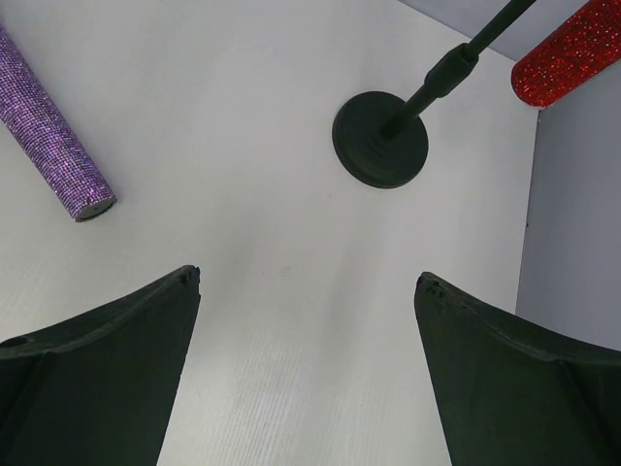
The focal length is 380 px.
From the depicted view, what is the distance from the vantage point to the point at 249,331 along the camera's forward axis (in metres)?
0.333

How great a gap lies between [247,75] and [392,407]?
0.357 meters

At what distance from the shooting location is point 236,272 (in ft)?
1.120

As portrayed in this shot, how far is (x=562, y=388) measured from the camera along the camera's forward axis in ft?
0.199

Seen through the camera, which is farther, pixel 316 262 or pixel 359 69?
pixel 359 69

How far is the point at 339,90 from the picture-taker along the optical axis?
1.369ft

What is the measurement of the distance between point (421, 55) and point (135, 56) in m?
0.325

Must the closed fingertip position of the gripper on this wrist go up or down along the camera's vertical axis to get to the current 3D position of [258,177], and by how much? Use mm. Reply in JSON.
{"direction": "up", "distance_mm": 71}

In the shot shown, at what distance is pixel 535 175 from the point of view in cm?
48.9

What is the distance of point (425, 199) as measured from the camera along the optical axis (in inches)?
16.44

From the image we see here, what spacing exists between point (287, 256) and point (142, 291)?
24.5 centimetres

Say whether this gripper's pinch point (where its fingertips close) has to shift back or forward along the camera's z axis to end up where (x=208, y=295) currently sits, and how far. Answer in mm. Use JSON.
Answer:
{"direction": "forward", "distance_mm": 181}

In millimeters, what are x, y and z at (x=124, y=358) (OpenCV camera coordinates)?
(-46, 31, 92)

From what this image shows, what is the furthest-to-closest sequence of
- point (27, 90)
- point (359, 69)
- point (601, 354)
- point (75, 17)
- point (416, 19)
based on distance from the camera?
1. point (416, 19)
2. point (359, 69)
3. point (75, 17)
4. point (27, 90)
5. point (601, 354)

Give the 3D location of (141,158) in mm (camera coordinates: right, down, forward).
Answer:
(-154, -66, 340)

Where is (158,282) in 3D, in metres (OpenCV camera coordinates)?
(-0.051, 0.016, 0.125)

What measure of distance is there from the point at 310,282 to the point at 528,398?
292 mm

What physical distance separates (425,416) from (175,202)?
309 mm

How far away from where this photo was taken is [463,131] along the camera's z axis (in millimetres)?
455

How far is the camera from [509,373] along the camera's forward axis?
7.7 cm

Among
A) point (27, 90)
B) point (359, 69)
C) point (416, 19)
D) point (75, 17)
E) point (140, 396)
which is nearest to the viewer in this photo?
point (140, 396)

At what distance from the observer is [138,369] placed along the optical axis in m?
0.099

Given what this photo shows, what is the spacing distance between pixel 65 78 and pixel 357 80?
0.289 meters

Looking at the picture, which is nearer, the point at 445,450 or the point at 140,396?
the point at 140,396

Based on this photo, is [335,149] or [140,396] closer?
[140,396]

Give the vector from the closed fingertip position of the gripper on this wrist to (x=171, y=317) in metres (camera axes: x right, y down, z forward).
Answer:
(-0.042, 0.009, -0.029)

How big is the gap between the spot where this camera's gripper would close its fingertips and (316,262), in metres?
0.216
